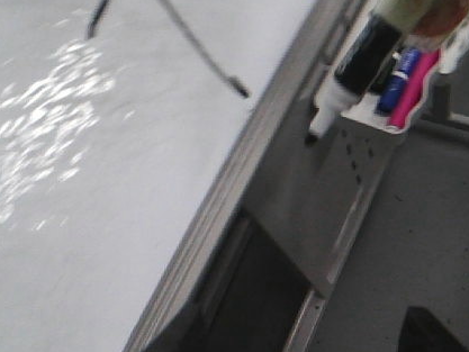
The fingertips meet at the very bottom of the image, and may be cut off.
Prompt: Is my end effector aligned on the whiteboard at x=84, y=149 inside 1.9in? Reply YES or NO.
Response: NO.

